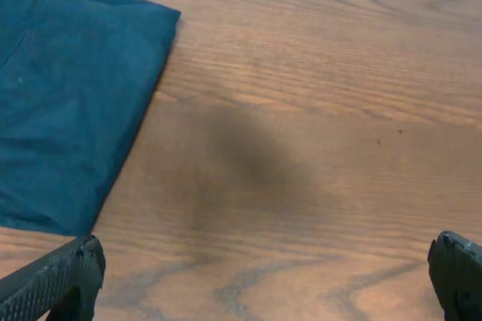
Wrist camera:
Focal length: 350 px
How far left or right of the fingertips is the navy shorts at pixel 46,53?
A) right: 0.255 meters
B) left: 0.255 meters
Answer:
B) left: 0.255 meters
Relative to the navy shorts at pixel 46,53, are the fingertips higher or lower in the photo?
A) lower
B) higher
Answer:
A) lower
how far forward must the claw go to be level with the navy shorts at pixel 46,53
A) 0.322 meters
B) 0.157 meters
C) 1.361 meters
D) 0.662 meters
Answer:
A) 0.322 meters
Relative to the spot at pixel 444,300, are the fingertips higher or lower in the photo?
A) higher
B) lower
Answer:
A) higher
